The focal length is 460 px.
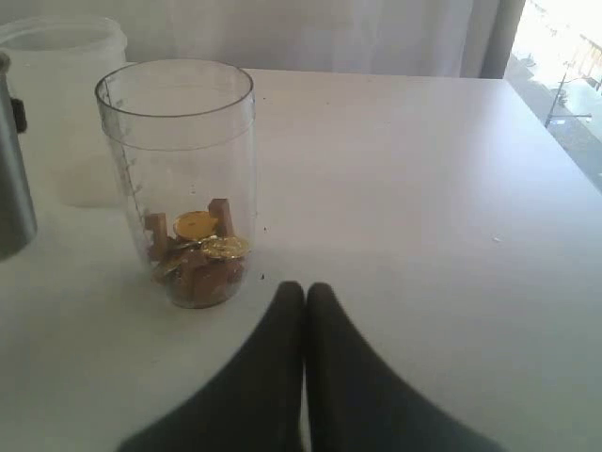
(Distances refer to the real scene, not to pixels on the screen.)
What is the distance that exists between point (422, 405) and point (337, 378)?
0.014m

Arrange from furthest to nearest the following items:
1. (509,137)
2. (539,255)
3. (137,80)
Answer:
1. (509,137)
2. (539,255)
3. (137,80)

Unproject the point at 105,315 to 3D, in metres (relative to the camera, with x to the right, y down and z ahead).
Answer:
(-0.136, 0.076, 0.328)

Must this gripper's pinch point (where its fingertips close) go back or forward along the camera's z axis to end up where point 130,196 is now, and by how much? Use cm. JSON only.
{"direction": "forward", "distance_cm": 15.2}

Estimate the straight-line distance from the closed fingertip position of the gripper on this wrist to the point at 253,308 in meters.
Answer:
0.224

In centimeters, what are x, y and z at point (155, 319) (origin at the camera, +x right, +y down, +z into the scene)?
(-10.1, 7.9, 32.7)

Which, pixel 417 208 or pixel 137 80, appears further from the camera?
pixel 417 208

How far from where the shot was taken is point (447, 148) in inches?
21.37

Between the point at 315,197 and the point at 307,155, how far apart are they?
0.270 feet

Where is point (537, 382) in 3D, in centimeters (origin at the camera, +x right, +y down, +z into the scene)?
(15.0, 11.1, 29.5)

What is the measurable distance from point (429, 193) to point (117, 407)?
33.1 centimetres

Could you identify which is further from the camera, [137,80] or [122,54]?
[122,54]

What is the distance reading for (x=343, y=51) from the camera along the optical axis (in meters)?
0.769

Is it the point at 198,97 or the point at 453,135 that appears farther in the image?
the point at 453,135

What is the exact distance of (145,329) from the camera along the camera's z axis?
0.320m

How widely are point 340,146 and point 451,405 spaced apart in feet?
1.063

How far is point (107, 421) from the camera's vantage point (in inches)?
10.50

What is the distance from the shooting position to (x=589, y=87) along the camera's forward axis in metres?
1.588

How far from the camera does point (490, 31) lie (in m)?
0.818

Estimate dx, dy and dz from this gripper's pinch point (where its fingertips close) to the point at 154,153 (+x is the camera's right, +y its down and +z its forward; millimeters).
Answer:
(-79, -62, 128)

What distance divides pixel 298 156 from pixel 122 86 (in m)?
0.264

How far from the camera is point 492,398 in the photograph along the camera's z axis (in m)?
0.285

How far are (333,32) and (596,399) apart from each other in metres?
0.625

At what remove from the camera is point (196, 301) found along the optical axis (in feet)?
1.069

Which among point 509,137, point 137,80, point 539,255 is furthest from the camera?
point 509,137

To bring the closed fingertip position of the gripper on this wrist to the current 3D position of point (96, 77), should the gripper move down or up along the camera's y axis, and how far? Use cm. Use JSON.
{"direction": "up", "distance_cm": 13.9}

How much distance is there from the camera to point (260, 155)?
1.700 ft
